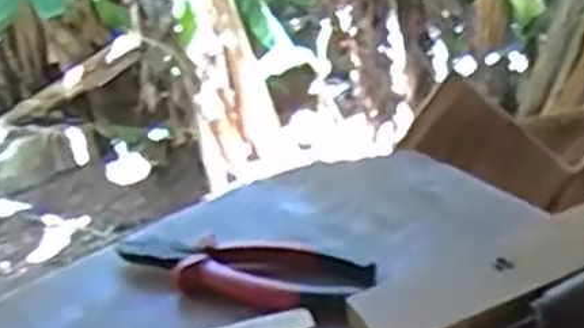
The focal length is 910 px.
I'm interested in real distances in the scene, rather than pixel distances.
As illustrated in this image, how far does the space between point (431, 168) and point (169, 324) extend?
262 mm

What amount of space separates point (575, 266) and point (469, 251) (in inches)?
2.93

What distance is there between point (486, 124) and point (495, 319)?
0.276m

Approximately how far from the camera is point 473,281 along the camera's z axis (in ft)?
1.893

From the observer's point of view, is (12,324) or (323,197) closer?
(12,324)

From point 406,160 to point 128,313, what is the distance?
0.263 meters

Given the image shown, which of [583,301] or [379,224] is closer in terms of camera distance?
[583,301]

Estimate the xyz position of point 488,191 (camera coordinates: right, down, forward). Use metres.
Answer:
(0.151, 0.021, 0.689)

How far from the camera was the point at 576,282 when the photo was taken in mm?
557

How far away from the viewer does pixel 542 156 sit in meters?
0.772

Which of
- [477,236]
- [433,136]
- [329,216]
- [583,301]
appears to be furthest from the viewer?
[433,136]

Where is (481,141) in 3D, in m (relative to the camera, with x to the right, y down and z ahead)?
(0.168, -0.020, 0.794)

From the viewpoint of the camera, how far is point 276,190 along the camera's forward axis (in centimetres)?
73.8

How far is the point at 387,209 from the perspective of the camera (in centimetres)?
69.4

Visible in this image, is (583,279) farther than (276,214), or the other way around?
(276,214)

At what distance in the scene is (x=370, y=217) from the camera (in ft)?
2.245

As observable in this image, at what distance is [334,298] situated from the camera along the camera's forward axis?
579 millimetres

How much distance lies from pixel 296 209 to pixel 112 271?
0.477 ft

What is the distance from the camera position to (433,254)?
630 mm

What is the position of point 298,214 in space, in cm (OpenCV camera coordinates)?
(0.5, 3.9, 70.4)

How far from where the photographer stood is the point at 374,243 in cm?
65.5

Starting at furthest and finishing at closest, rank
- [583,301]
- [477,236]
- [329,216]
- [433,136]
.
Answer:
[433,136] > [329,216] > [477,236] > [583,301]

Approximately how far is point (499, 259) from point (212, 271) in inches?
7.65
